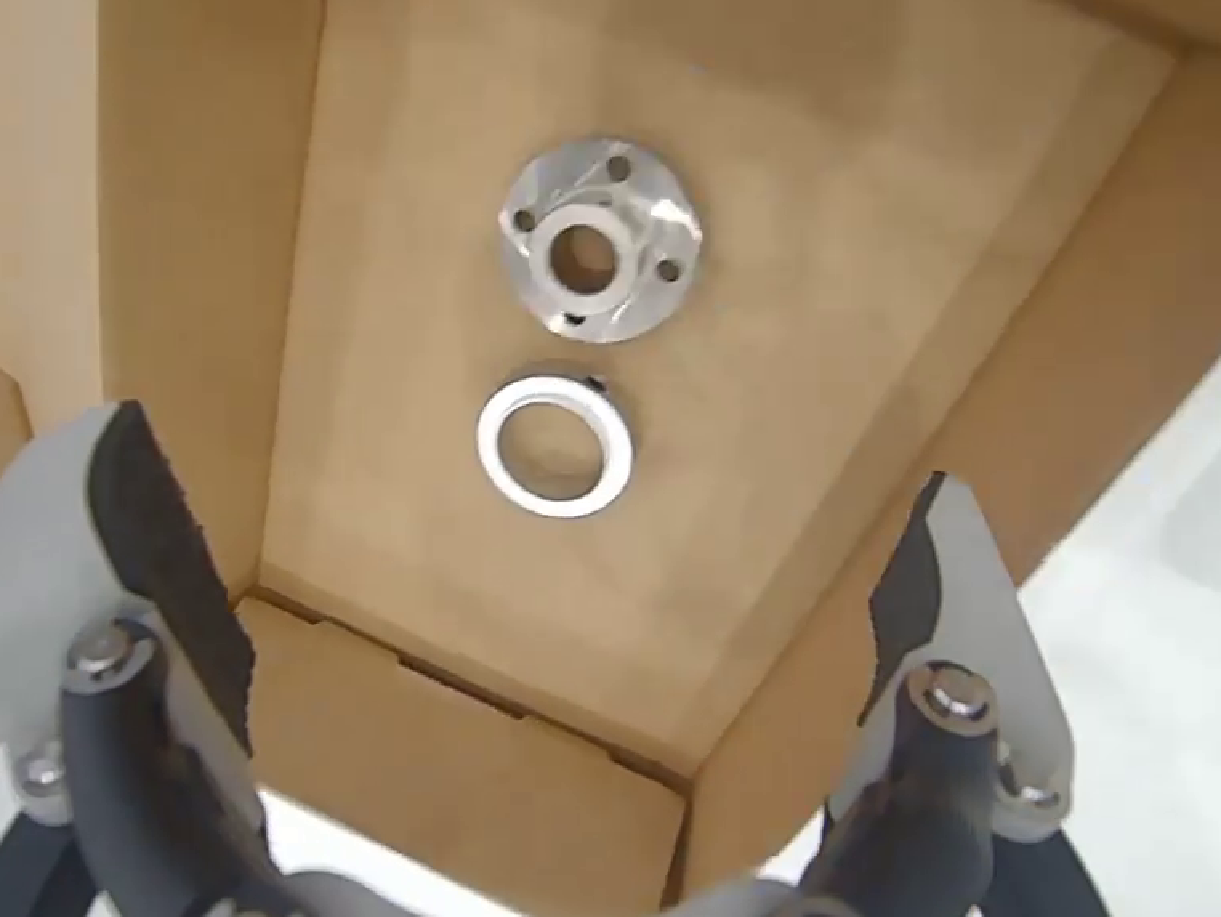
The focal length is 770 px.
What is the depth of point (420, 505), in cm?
28.4
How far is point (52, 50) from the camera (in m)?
0.178
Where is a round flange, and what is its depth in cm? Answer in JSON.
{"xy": [600, 236], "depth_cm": 20.5}
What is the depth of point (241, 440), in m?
0.275
